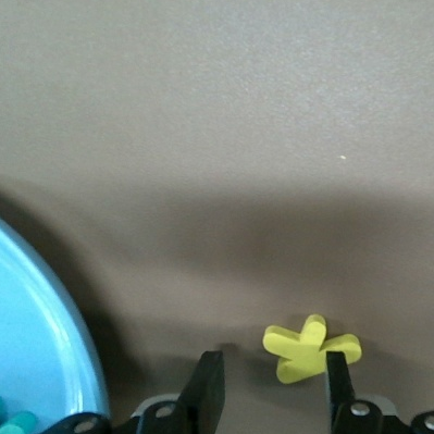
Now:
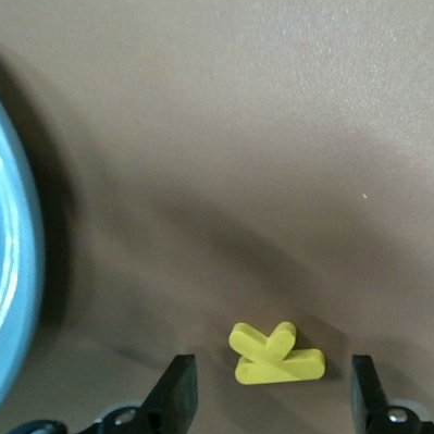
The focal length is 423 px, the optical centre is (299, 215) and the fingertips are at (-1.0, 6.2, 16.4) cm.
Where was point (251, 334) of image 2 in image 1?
[283, 333]
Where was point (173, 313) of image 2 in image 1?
[214, 328]
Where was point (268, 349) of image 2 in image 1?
[302, 344]
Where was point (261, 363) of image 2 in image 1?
[298, 359]
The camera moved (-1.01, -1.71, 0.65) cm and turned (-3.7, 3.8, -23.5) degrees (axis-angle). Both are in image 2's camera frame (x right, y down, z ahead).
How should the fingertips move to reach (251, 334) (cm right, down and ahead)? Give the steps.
Match in image 1: (283, 333)
Lens distortion: small
With the camera's turn undone = (283, 333) rotated by (3.7, -3.8, 23.5) degrees = (216, 284)
Disparity in y = 284 − 334 = -50 px
Pixels from centre = 284 − 215 = 69 px
Depth = (focal length × move down − pixels from centre × move ahead) / disparity = (423 × (-1.71) − 69 × 0.65) / (-50) = (-723.33 − 44.85) / (-50) = -768.18 / (-50) = 15.4 cm
Right of the camera = (x − centre x) × depth / focal length = (251 − 299) × 15.4 / 423 = -1.7 cm
Down from the camera = (y − centre y) × depth / focal length = (334 − 215) × 15.4 / 423 = 4.3 cm
From the fingertips = (right, down, depth) − fingertips = (-1.7, 4.3, 15.4) − (-1.0, 6.2, 16.4) = (-0.7, -1.9, -1.0) cm
Is that point where the fingertips would close? no
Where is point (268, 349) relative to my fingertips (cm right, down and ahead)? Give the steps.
Match in image 1: (302, 344)
Lens distortion: small
With the camera's turn undone = (302, 344) rotated by (3.7, -3.8, 23.5) degrees = (229, 301)
Disparity in y = 301 − 349 = -48 px
Pixels from centre = 301 − 215 = 86 px
Depth = (focal length × move down − pixels from centre × move ahead) / disparity = (423 × (-1.71) − 86 × 0.65) / (-48) = (-723.33 − 55.9) / (-48) = -779.23 / (-48) = 16.2 cm
Right of the camera = (x − centre x) × depth / focal length = (268 − 299) × 16.2 / 423 = -1.2 cm
Down from the camera = (y − centre y) × depth / focal length = (349 − 215) × 16.2 / 423 = 5.1 cm
From the fingertips = (right, down, depth) − fingertips = (-1.2, 5.1, 16.2) − (-1.0, 6.2, 16.4) = (-0.2, -1.1, -0.2) cm
Is that point where the fingertips would close? maybe
